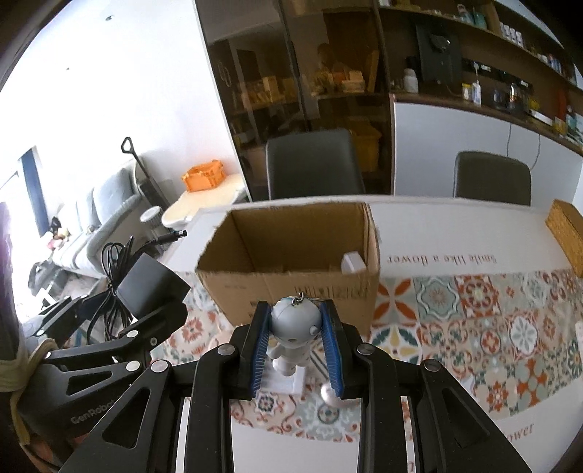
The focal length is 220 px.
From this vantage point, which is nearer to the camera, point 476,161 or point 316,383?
point 316,383

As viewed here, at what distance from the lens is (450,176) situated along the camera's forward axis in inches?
34.33

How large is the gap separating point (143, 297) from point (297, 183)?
2.851 feet

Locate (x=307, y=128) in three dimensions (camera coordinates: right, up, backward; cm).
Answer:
(6.4, 63.2, -103.8)

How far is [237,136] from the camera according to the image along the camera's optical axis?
1114 millimetres

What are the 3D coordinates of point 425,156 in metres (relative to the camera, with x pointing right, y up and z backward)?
(0.609, 0.440, -0.851)

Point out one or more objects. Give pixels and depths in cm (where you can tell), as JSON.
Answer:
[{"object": "adapter", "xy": [149, 287], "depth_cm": 12.0}, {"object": "patterned runner", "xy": [474, 313], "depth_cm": 29.4}, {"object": "box", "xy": [292, 287], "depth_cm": 26.0}, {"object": "white battery charger", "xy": [282, 378]}]

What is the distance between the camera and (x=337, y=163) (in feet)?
2.82

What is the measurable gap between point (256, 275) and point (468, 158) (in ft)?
2.25

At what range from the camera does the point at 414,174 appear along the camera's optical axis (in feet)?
3.06

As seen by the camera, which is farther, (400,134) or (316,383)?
(400,134)

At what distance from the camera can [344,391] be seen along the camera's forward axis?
62 millimetres

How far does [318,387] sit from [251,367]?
26.7cm

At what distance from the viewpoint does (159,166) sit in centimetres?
168.1

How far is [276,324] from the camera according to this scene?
0.345 feet

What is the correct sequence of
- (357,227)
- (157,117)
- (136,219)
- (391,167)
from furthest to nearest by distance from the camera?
(136,219)
(157,117)
(391,167)
(357,227)

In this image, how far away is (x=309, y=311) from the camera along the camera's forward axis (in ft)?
0.34

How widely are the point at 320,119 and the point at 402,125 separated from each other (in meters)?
0.44
